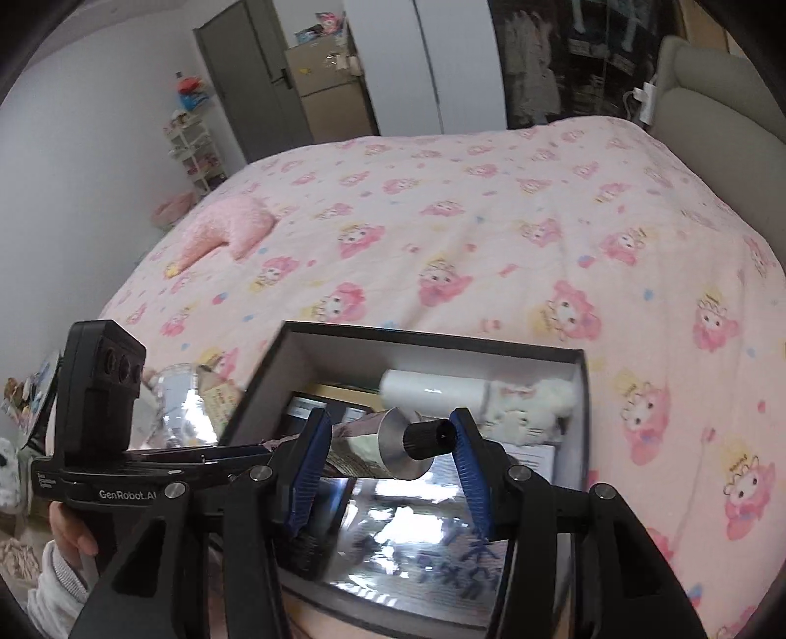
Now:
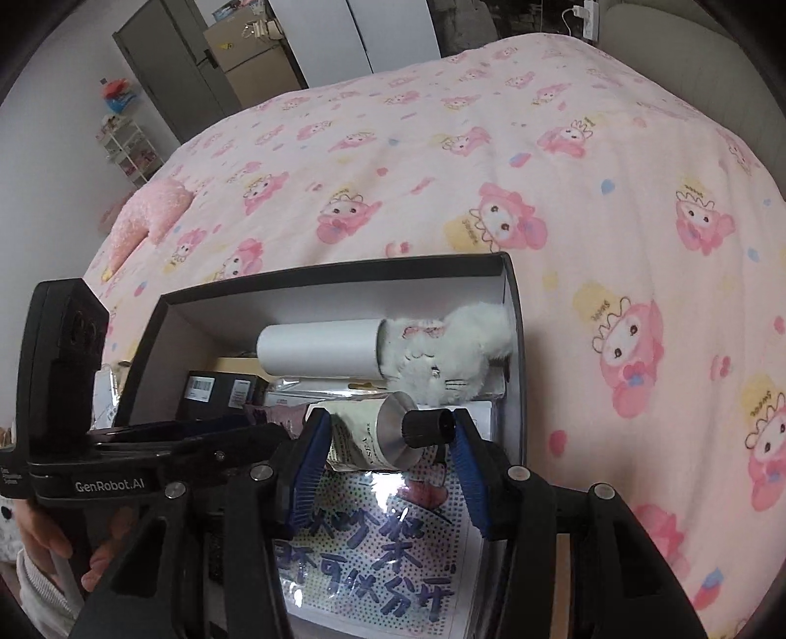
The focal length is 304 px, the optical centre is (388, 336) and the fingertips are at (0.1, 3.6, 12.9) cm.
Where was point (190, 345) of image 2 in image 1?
[298, 370]
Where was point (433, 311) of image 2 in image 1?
[522, 380]
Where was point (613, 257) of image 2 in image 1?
[643, 352]
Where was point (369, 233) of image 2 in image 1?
[464, 304]
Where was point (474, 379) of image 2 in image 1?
[547, 430]
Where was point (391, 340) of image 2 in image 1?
[493, 397]
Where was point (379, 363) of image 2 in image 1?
[483, 412]
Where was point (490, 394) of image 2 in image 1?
[554, 441]
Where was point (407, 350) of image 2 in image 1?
[506, 405]
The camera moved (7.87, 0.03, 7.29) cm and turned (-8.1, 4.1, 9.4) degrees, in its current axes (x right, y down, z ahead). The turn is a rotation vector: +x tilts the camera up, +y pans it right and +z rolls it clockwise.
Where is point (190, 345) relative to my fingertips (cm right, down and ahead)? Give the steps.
Match in image 1: (298, 370)
Lens distortion: too large to triangulate
Depth ~ 26.4 cm
Right of the camera ~ -20.4 cm
Down from the camera ~ 0.9 cm
From the fingertips = (right, down, depth) - fingertips = (-20.4, 0.9, 26.4) - (0.1, 3.6, 12.9) = (-20.5, -2.7, 13.5) cm
Would the fingertips close on that exact spot? no
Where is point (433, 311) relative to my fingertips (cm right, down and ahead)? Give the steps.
Match in image 1: (522, 380)
Lens distortion: too large to triangulate
Depth ~ 19.5 cm
Right of the camera = (x - centre x) * depth / focal length = (433 - 388) * 19.5 / 304 = 2.9 cm
Down from the camera = (y - centre y) * depth / focal length = (311 - 336) * 19.5 / 304 = -1.6 cm
From the fingertips = (right, down, depth) - fingertips = (2.9, -1.6, 19.5) - (0.1, 3.6, 12.9) = (2.8, -5.2, 6.6) cm
Would the fingertips close on that exact spot? no
